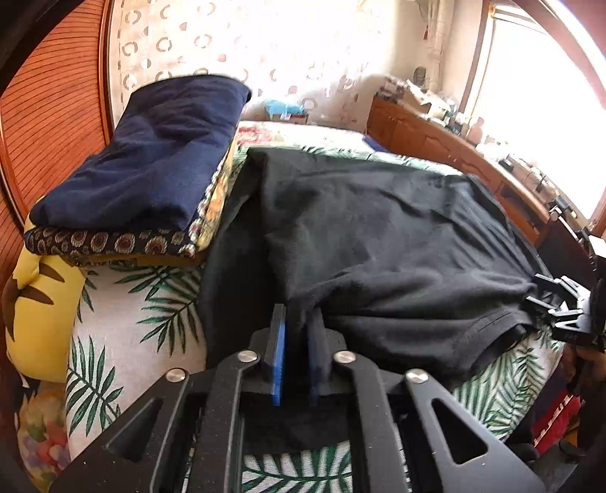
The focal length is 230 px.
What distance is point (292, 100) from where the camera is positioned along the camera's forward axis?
1.663m

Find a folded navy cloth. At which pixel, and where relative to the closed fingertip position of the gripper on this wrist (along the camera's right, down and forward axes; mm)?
(152, 156), offset (-116, -115, 19)

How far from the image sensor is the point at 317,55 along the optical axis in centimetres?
138.7

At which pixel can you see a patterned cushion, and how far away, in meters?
(114, 241), 0.119 meters

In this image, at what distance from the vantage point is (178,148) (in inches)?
6.25

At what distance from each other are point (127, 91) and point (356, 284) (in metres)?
2.162

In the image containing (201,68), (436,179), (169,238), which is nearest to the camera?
(169,238)

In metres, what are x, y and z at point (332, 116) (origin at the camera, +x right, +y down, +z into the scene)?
(0.311, -1.247, 1.837)

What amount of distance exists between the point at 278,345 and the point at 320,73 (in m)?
2.118

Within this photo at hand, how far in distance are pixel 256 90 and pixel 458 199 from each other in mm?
1843

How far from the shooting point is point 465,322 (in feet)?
0.485

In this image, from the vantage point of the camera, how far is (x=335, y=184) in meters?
0.239

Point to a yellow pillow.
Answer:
(38, 303)

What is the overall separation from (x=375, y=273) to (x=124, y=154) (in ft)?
0.748

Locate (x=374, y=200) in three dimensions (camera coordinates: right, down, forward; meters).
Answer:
(0.083, -0.060, 0.241)

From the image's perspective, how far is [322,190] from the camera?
22.1cm

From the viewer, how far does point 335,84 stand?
161.0cm

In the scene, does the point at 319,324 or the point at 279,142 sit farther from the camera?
the point at 279,142

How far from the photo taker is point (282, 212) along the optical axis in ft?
0.658
